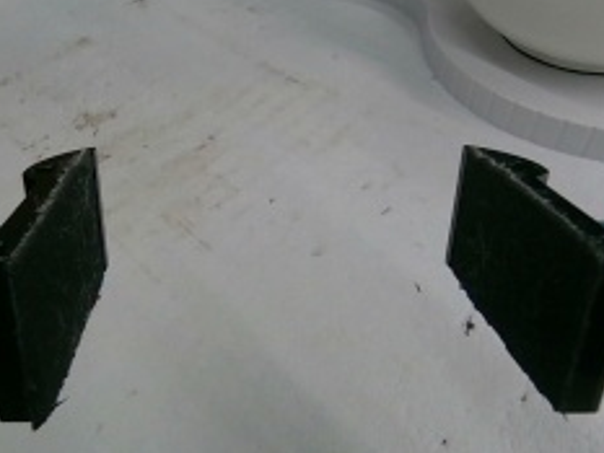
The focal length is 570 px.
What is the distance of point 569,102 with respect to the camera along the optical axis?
23.9cm

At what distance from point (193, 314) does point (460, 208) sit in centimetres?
10.7

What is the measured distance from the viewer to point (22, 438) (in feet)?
0.54

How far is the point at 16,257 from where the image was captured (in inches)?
2.76

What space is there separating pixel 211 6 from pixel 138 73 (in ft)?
0.24

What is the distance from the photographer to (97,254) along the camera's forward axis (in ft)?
0.35

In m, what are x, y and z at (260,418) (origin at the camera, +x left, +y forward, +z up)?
(0.013, 0.169, -0.057)

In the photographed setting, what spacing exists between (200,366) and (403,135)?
0.433 feet

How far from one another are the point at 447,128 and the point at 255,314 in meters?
0.12

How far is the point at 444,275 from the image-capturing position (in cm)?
20.1

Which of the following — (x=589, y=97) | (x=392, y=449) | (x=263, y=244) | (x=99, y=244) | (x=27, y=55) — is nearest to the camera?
(x=99, y=244)

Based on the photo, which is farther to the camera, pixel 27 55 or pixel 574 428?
pixel 27 55

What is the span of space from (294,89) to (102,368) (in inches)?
6.25

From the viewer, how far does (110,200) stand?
229mm

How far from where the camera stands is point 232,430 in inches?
6.54

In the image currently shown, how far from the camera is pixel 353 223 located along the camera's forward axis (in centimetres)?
21.7

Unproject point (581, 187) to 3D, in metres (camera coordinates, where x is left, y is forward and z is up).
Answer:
(-0.104, 0.226, 0.015)

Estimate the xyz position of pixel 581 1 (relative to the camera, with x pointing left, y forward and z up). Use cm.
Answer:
(-9.5, 20.4, 7.8)

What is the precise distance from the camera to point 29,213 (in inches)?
3.14

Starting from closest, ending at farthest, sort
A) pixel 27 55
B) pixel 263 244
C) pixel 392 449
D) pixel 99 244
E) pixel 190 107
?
1. pixel 99 244
2. pixel 392 449
3. pixel 263 244
4. pixel 190 107
5. pixel 27 55

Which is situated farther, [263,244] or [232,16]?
[232,16]

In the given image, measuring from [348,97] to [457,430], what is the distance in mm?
157

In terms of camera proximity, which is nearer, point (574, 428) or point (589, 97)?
point (574, 428)
